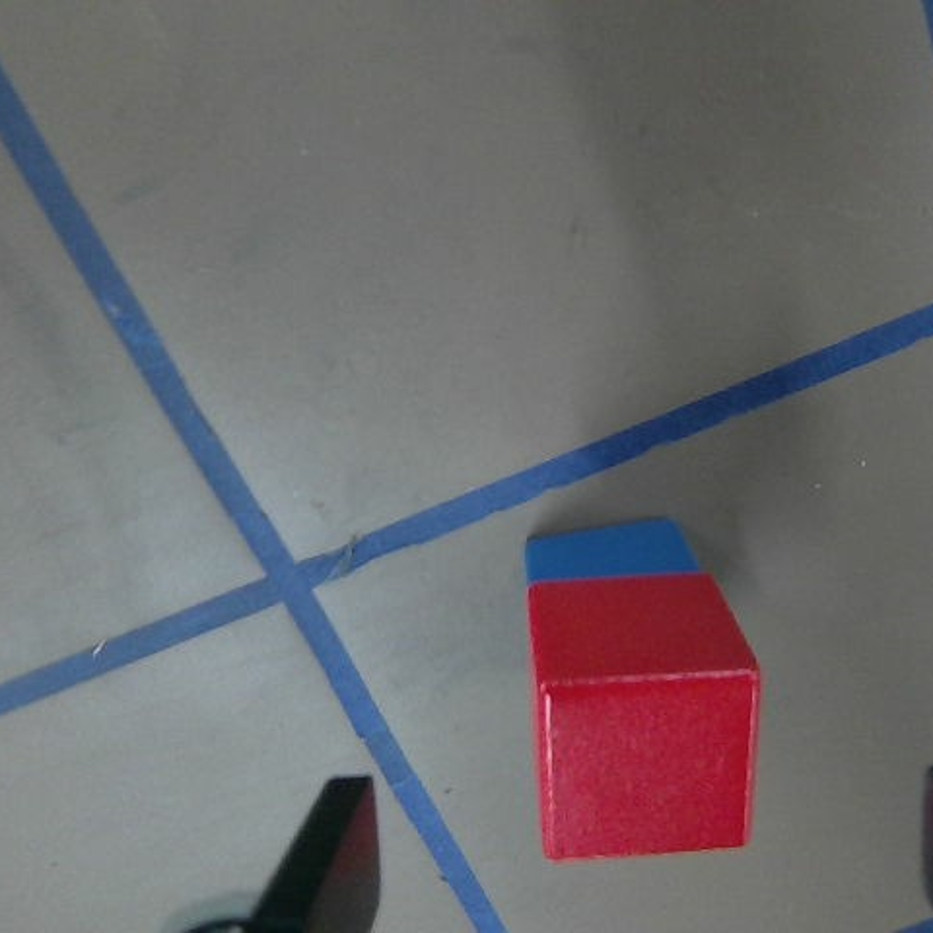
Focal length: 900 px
Query: To put the red block at (644,661) dead centre, is aiming the camera a bit more to the left the correct fix?
[a] yes
[b] no
Result: [b] no
Query: Which side of the frame should the arm head for if it wants to touch the red block at (644,661): left or right?
[a] left
[b] right
Result: [b] right
